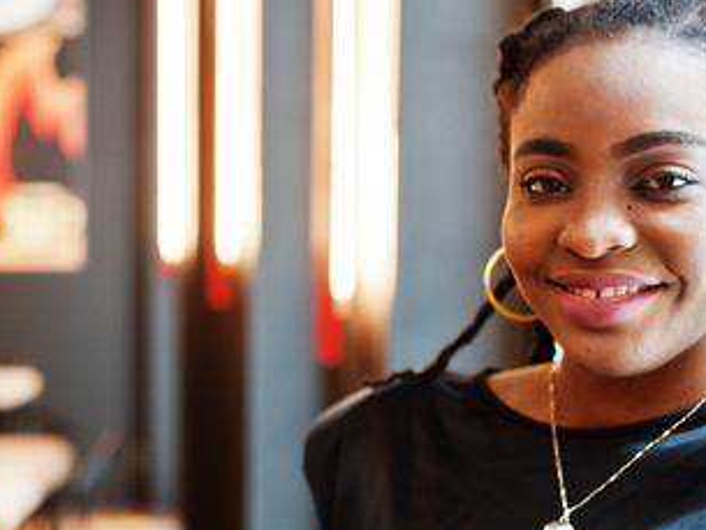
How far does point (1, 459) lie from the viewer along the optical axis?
3361 mm

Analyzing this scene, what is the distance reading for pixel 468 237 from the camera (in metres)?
2.36

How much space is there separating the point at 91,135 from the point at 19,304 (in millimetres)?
877

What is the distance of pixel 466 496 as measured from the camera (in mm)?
1022

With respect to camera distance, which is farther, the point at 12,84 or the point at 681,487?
the point at 12,84

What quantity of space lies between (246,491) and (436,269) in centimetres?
122

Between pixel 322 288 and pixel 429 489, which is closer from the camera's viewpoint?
pixel 429 489

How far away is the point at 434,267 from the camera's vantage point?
2.35 meters

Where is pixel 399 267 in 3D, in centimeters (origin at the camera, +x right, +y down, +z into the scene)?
(8, 1, 233)

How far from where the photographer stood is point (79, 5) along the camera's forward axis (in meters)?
5.94

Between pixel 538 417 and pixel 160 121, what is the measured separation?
458cm

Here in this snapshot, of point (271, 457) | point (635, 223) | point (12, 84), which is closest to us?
point (635, 223)

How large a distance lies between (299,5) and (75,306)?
292 centimetres

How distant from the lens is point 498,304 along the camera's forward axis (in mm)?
1152

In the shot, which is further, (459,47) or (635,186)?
(459,47)

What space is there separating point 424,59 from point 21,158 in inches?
155

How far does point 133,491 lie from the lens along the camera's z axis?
19.6 ft

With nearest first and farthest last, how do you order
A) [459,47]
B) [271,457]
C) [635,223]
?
1. [635,223]
2. [459,47]
3. [271,457]

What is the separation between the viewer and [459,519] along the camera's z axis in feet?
3.30

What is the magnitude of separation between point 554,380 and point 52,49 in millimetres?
5190

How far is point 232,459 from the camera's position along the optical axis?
3.99m

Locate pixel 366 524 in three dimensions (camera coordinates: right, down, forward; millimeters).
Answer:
(12, 219, 1062)

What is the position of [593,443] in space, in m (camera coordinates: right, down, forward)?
(0.18, 0.14, 0.99)
